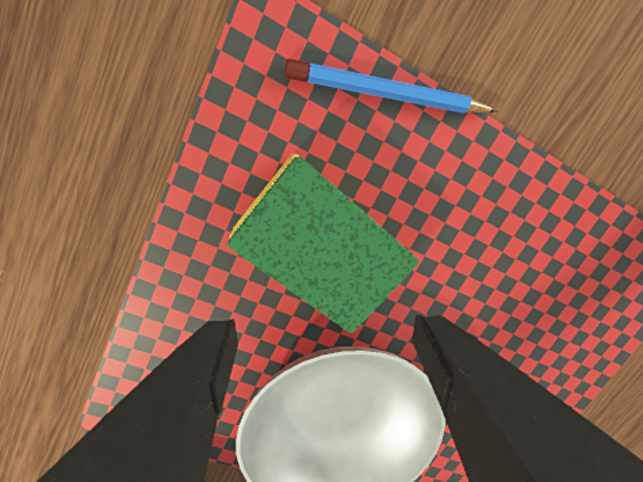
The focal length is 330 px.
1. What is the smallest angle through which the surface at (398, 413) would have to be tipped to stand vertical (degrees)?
56 deg
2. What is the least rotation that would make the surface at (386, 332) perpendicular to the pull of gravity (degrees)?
0 deg
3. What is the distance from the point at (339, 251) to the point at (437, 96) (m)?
0.119 m
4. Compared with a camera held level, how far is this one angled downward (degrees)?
71 deg
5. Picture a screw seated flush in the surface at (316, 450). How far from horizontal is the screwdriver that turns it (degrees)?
62 deg
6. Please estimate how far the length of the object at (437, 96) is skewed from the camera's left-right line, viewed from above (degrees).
10 deg
